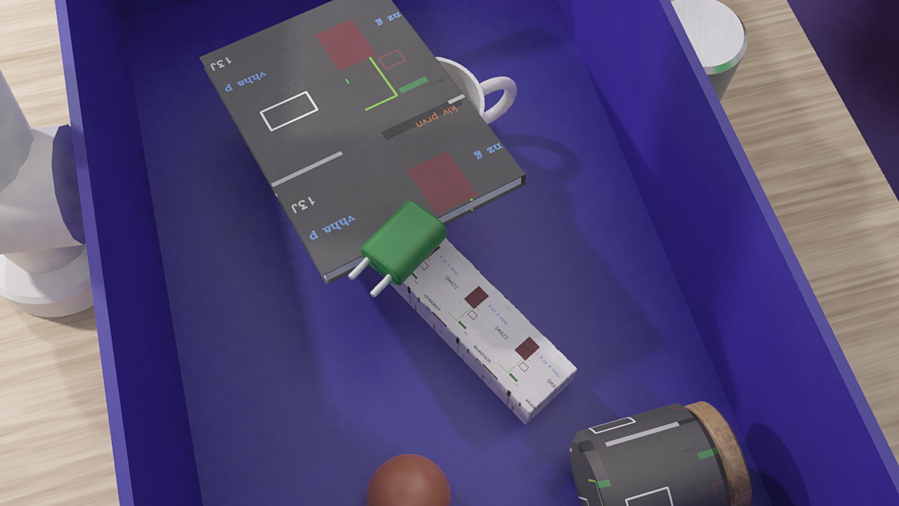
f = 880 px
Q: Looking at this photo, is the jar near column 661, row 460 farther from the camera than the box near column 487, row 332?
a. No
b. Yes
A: a
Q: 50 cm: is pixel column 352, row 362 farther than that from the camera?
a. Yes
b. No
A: a
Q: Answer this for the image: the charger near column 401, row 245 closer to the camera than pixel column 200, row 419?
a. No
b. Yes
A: b
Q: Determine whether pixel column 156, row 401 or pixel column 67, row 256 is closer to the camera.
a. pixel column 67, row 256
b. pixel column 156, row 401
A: b
